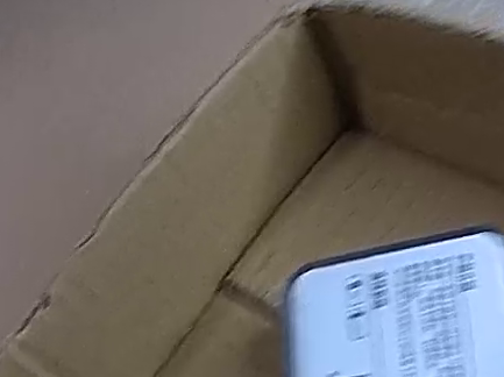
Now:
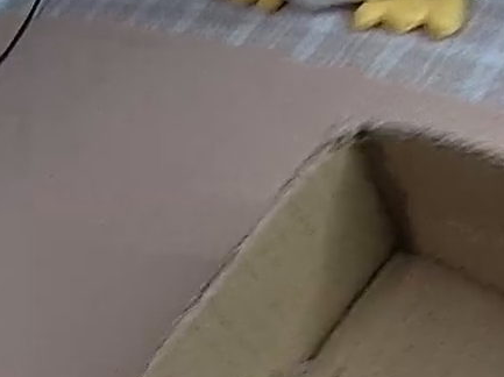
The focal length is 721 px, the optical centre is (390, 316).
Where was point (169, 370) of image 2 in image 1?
[128, 217]
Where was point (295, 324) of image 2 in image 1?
[248, 188]
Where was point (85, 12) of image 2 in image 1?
out of view
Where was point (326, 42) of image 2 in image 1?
out of view
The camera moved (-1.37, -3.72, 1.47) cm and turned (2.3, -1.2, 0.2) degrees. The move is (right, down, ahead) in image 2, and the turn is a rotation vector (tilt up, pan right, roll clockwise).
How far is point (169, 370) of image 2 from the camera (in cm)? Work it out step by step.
Same point in image 1: (128, 217)
Lens distortion: too large to triangulate
Depth: about 19.9 cm
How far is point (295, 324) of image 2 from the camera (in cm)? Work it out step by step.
Same point in image 1: (248, 188)
Lens distortion: small
Corrected for the turn = (248, 188) rotated by (-2.3, 1.2, -0.2) degrees = (264, 219)
Disparity in y = 219 - 324 = -105 px
Pixels from centre = 219 - 316 = -97 px
Depth = (focal length * move down - pixels from centre * move ahead) / disparity = (721 * (-3.72) - (-97) * 1.47) / (-105) = (-2682.12 - (-142.59)) / (-105) = -2539.53 / (-105) = 24.2 cm
